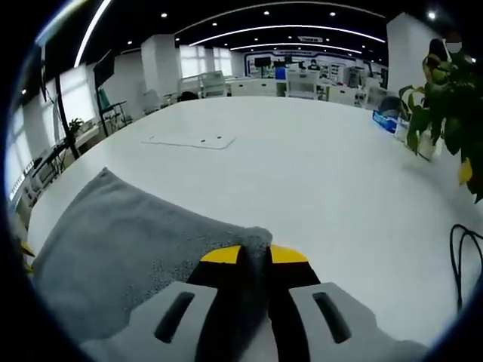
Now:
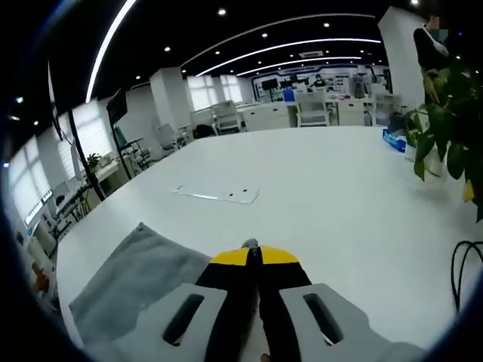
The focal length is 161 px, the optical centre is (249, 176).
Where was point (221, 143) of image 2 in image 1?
[203, 104]
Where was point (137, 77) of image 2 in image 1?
[129, 42]
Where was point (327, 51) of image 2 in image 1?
[327, 39]
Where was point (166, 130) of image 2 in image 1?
[151, 97]
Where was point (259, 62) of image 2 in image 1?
[256, 39]
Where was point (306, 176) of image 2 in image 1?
[288, 131]
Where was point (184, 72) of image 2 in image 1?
[177, 40]
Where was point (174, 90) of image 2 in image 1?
[165, 57]
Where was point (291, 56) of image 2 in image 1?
[290, 37]
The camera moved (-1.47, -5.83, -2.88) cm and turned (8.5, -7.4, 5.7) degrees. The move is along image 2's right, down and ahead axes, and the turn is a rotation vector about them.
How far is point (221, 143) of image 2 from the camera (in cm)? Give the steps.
In image 1: (203, 104)
Lens distortion: too large to triangulate
Estimated depth ≈ 82.4 cm
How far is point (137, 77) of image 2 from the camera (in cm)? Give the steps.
In image 1: (129, 42)
Lens distortion: too large to triangulate
Estimated depth ≈ 316.9 cm
